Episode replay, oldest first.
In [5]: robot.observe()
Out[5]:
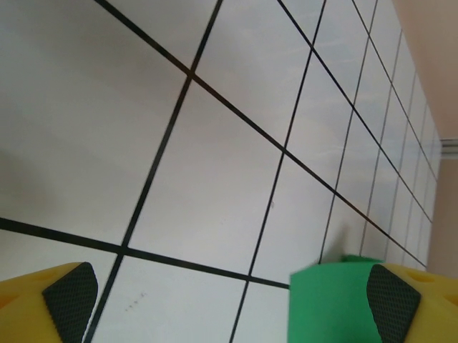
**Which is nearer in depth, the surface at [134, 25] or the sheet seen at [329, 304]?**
The surface at [134, 25]

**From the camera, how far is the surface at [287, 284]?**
Approximately 23.6 cm

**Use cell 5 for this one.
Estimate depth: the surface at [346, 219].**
Approximately 31.2 cm

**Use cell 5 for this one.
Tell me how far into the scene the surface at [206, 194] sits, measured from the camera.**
Approximately 17.0 cm

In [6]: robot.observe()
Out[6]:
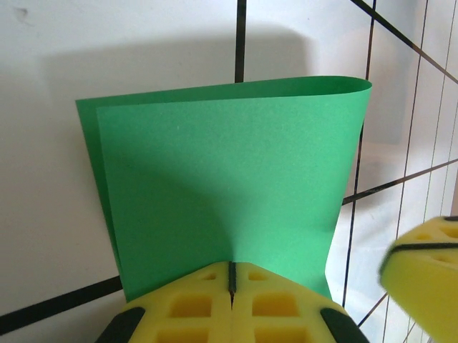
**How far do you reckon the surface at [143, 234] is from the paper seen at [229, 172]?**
Approximately 2.6 cm

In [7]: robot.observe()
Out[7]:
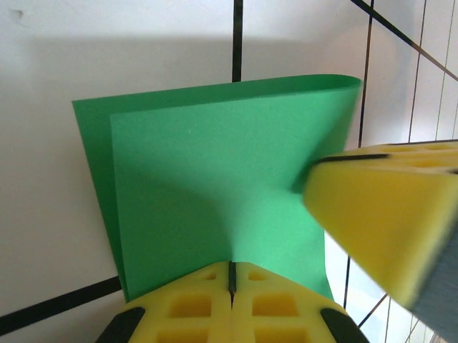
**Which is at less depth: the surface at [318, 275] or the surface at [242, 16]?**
The surface at [242, 16]

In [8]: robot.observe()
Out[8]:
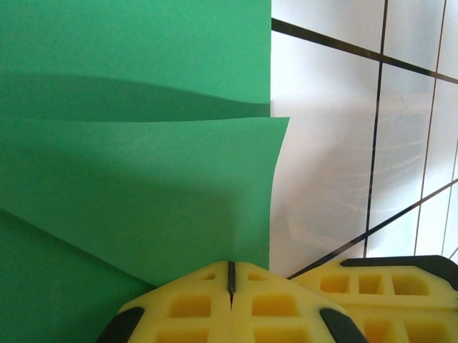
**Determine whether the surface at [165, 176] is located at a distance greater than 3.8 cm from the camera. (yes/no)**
Yes

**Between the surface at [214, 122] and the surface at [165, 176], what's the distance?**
Approximately 2.2 cm

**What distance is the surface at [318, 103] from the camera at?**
Approximately 11.9 cm

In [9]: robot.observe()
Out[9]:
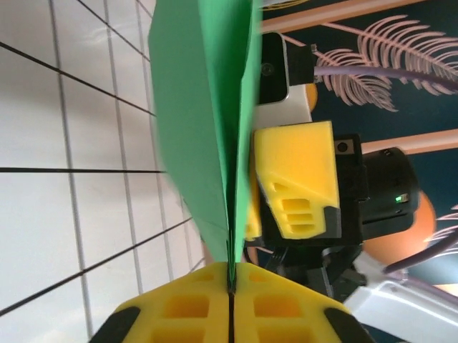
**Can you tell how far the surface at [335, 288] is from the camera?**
Approximately 25.2 cm

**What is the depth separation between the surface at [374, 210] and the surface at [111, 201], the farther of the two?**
Approximately 12.2 cm

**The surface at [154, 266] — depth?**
Approximately 42.0 cm

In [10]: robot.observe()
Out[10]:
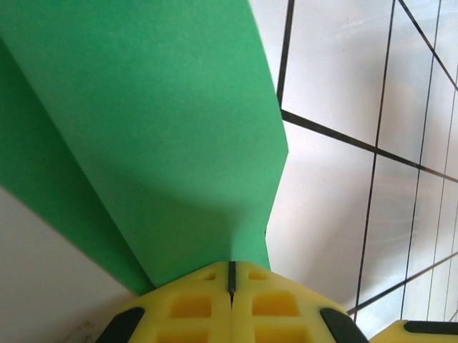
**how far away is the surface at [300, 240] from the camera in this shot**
Approximately 12.7 cm

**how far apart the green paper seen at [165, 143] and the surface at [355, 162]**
Approximately 12.6 cm

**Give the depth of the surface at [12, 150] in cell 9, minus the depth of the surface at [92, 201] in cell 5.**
9.4 cm

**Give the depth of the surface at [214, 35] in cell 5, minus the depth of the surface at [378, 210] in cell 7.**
9.9 cm

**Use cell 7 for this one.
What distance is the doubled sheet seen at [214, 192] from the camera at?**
Approximately 7.4 cm

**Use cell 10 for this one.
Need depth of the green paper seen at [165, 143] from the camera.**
Approximately 6.6 cm

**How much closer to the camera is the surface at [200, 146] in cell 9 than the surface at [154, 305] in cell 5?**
6.3 cm

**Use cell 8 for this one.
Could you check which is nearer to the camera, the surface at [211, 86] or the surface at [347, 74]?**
The surface at [211, 86]

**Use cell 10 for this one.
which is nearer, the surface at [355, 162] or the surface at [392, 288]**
The surface at [355, 162]

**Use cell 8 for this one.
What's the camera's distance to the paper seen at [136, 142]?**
Approximately 6.6 cm

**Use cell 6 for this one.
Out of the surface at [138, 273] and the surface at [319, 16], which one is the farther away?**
The surface at [319, 16]

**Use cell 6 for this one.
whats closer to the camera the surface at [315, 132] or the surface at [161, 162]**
The surface at [161, 162]

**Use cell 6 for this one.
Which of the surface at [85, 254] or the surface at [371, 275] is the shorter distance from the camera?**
The surface at [85, 254]

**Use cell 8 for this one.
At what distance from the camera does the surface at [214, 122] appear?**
Approximately 8.2 cm

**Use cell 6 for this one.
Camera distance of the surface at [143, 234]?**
Approximately 6.5 cm

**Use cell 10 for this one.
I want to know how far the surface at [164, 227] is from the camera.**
Approximately 7.3 cm

